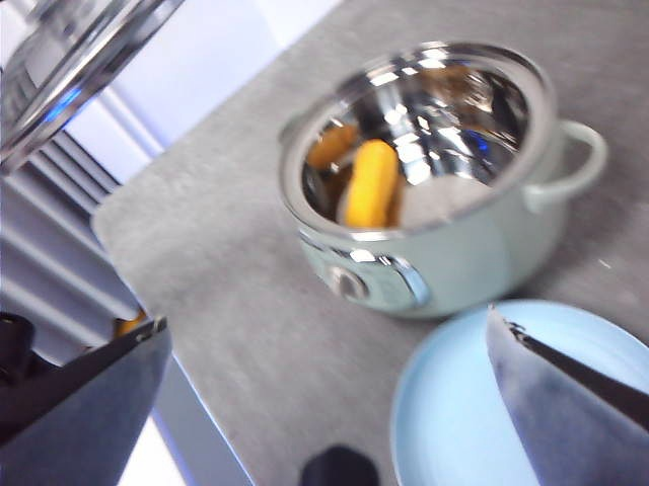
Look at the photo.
<question>Can you tell if pixel (505,151) is more than 100 cm away from the camera?</question>
<answer>no</answer>
<question>What depth would a depth sensor at the camera report for pixel (337,26)? Round it. Answer in a sentence.</question>
<answer>The camera depth at pixel (337,26) is 89 cm.</answer>
<question>Which lies at the greater depth: pixel (417,165) or pixel (575,259)? Answer in a sentence.</question>
<answer>In this photo, of pixel (417,165) and pixel (575,259), the more distant one is pixel (417,165).</answer>
<question>Depth of pixel (121,216) from the viewer? Round it. Answer in a sentence.</question>
<answer>From the look of it, pixel (121,216) is 75 cm from the camera.</answer>
<question>How far back from the lens is pixel (204,313)? Round it. Answer in a sentence.</question>
<answer>Pixel (204,313) has a depth from the camera of 54 cm.</answer>
<question>Give the depth of pixel (569,62) relative to the camera. Round it. Answer in a sentence.</question>
<answer>Relative to the camera, pixel (569,62) sits at a depth of 57 cm.</answer>
